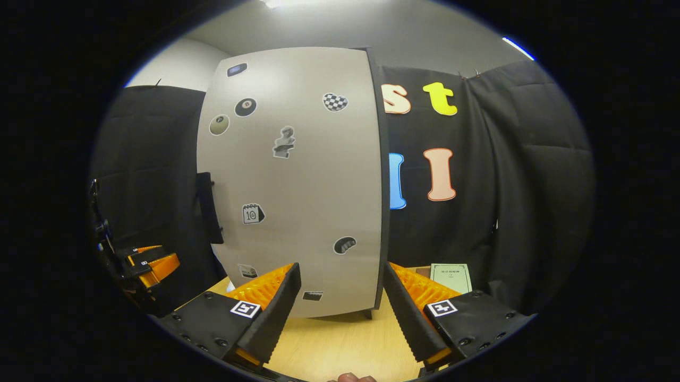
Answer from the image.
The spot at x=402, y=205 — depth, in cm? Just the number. 79.6
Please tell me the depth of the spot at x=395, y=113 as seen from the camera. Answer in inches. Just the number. 30.2
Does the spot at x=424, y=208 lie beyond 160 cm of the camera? no
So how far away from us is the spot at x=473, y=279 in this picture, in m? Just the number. 0.656
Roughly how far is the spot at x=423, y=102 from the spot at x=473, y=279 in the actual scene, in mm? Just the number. 1212
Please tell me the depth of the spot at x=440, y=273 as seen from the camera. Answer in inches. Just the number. 20.7
